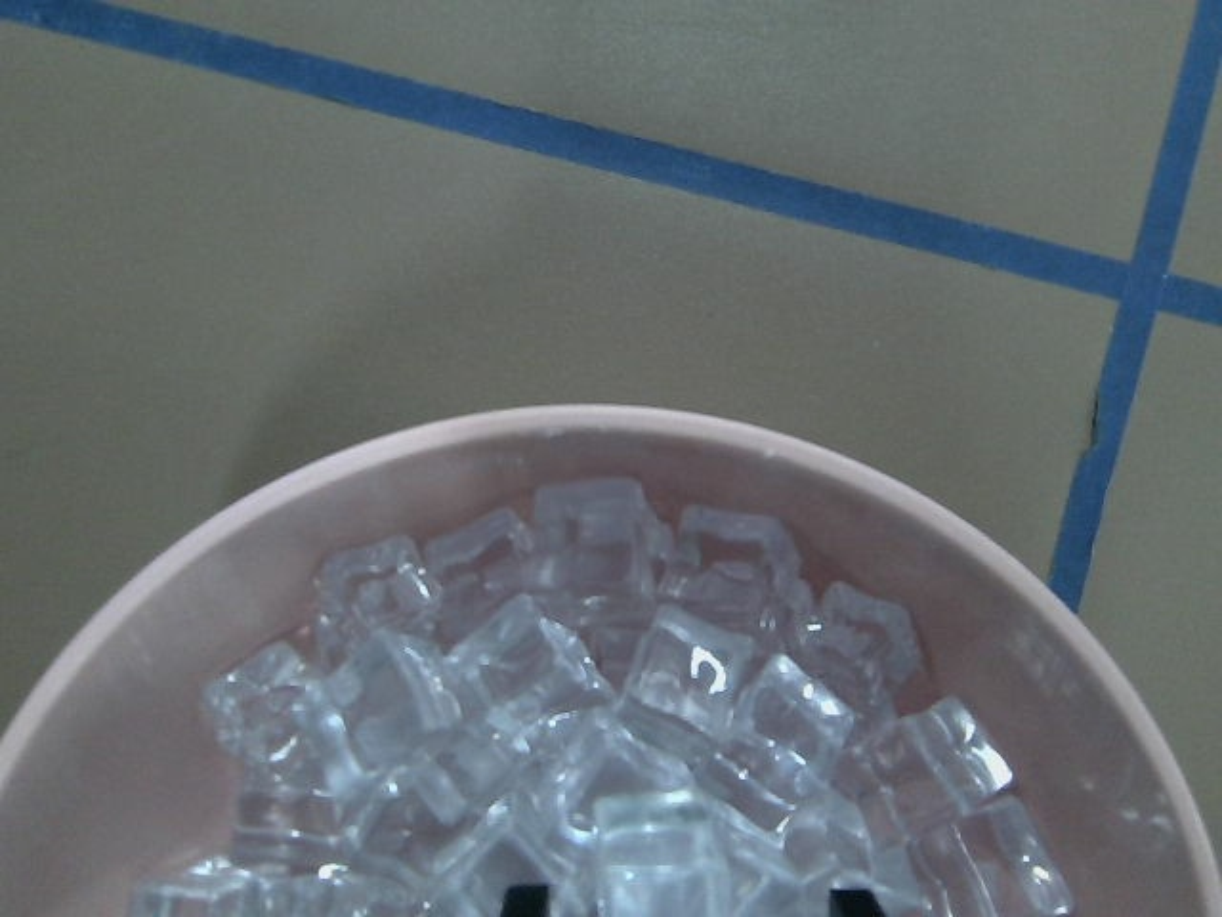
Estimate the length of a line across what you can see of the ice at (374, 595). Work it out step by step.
Real size ~ 2.3 cm
Edges: (320, 613), (431, 578)
Apparent size = sqrt((431 - 320)**2 + (613 - 578)**2) = 116 px
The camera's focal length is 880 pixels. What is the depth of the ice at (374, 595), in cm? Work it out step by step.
Depth = focal length * real size / apparent size = 880 * 2.3 / 116 = 17.4 cm
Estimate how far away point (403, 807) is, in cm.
17.5
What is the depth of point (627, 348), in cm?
22.7
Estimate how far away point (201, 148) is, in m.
0.223
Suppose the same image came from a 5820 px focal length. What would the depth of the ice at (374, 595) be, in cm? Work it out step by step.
Depth = focal length * real size / apparent size = 5820 * 2.3 / 116 = 115.4 cm
